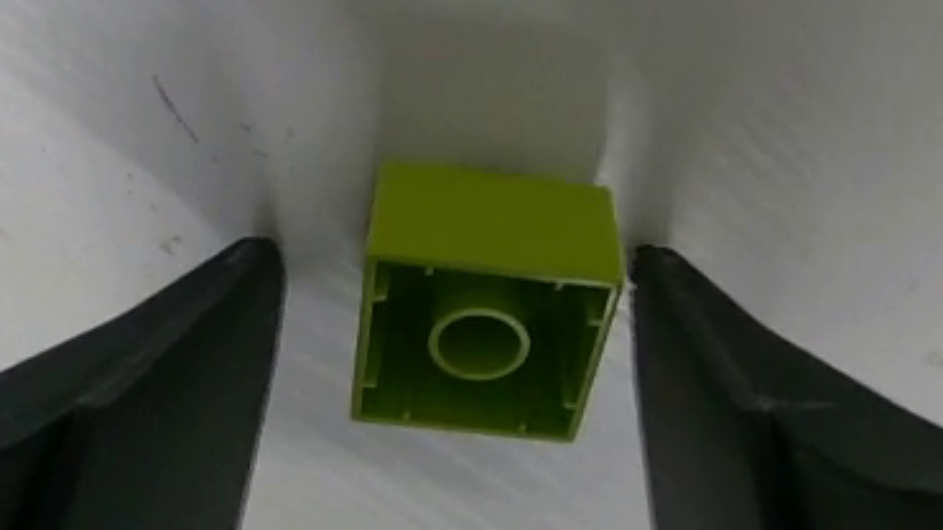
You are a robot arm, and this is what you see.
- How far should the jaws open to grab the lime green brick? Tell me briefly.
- That'd be about 0.031 m.
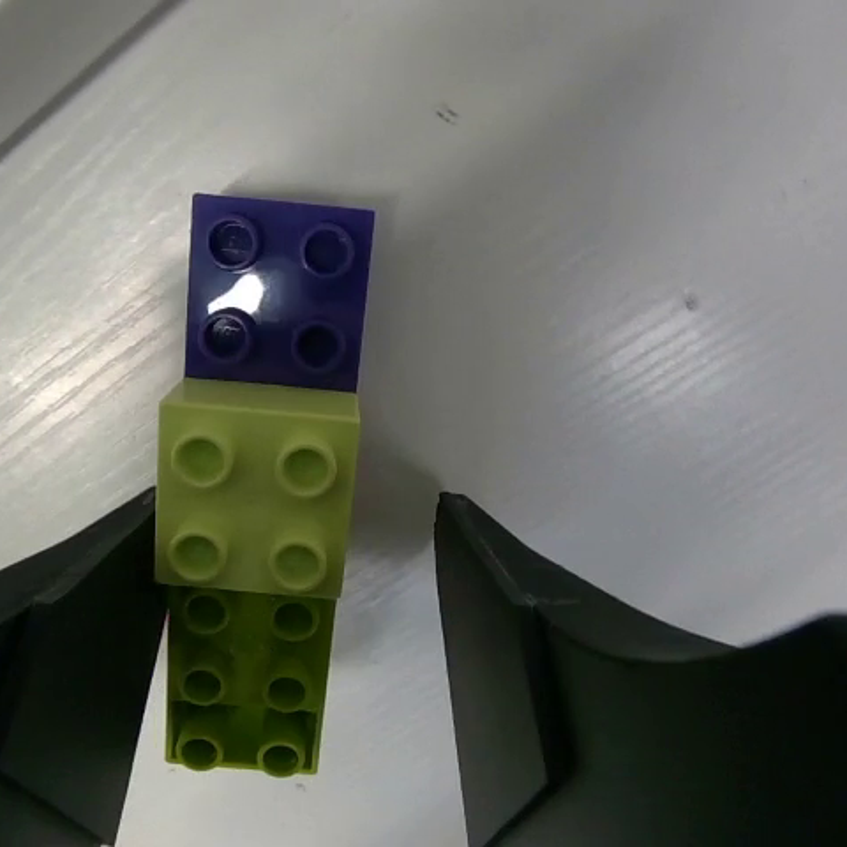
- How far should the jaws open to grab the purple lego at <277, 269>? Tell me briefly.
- That'd be about 0.030 m.
